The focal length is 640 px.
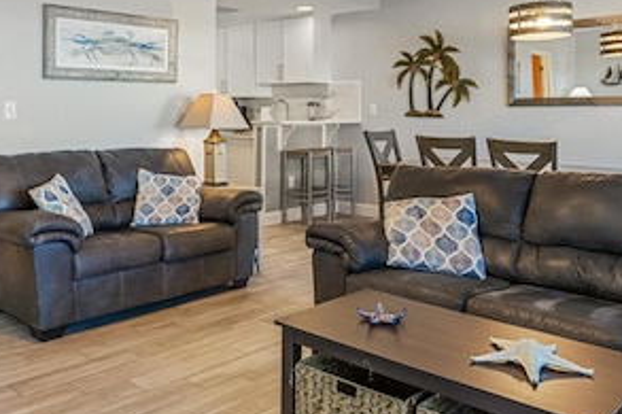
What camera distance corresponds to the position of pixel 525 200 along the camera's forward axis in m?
3.34

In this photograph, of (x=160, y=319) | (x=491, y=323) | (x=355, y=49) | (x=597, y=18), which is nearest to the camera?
(x=491, y=323)

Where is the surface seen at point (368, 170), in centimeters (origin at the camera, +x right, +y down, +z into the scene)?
(63, -45, 746)

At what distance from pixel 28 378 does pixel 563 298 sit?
2.37 m

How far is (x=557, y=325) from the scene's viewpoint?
264 cm

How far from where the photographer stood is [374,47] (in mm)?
7220

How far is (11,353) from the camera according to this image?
10.4ft

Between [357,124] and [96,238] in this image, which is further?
[357,124]

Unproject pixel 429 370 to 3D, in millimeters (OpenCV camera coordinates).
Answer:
(333, 462, 2001)

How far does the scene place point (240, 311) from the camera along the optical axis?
397cm

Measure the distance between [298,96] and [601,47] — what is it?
345 centimetres

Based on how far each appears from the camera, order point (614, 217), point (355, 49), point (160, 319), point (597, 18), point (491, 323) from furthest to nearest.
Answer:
point (355, 49) → point (597, 18) → point (160, 319) → point (614, 217) → point (491, 323)

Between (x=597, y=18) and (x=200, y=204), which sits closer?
(x=200, y=204)

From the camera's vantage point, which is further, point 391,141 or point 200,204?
point 391,141

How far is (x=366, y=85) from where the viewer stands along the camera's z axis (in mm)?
7370

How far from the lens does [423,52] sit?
6.78 meters

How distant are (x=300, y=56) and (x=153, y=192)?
3950 mm

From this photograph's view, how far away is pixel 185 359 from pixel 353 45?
16.7 ft

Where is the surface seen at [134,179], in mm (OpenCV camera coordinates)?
(-1207, -194, 4229)

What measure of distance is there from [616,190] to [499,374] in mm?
1515

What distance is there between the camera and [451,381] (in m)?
1.94

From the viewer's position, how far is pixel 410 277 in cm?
315

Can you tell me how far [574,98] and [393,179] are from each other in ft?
9.83
